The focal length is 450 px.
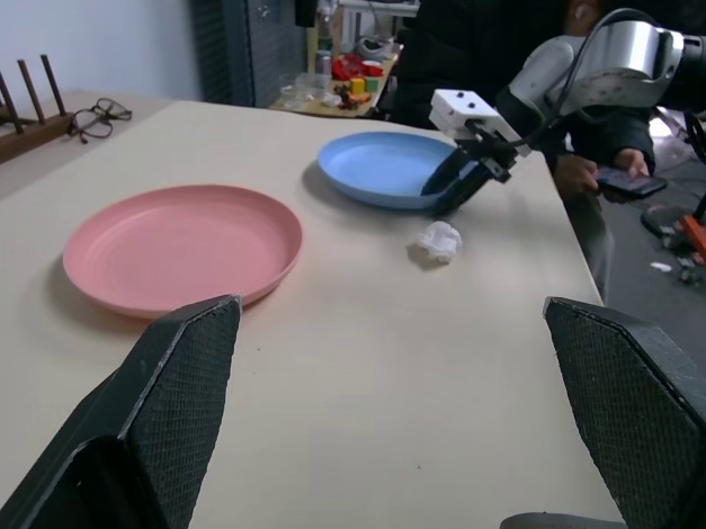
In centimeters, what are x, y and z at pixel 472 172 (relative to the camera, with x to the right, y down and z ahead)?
(12.4, -9.5, 45.6)

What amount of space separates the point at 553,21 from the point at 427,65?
239 millimetres

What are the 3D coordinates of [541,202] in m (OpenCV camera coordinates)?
(0.227, -0.076, 0.531)

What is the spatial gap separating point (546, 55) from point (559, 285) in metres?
0.21

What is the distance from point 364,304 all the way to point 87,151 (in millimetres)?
468

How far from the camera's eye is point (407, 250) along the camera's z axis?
0.43m

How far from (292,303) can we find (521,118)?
0.27 meters

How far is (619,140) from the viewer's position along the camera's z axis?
2.903 feet

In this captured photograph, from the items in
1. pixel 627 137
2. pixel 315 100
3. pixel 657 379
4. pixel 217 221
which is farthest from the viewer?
pixel 315 100

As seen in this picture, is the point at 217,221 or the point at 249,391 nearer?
the point at 249,391

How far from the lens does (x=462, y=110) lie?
400 mm

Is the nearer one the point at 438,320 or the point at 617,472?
the point at 617,472

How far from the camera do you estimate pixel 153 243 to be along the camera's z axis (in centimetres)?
40.8

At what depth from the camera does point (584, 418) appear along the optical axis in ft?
0.28

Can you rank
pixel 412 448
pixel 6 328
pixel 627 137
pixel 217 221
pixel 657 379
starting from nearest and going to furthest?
pixel 657 379 < pixel 412 448 < pixel 6 328 < pixel 217 221 < pixel 627 137

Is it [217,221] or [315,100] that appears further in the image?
[315,100]

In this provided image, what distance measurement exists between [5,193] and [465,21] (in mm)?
801

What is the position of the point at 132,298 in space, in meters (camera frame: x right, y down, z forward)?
(-0.172, 0.027, 0.344)

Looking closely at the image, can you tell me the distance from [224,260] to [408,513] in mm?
256

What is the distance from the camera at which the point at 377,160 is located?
23.44 inches

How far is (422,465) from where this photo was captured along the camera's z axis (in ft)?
0.81

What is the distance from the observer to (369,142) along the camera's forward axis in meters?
0.62

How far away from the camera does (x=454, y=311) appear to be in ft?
1.18
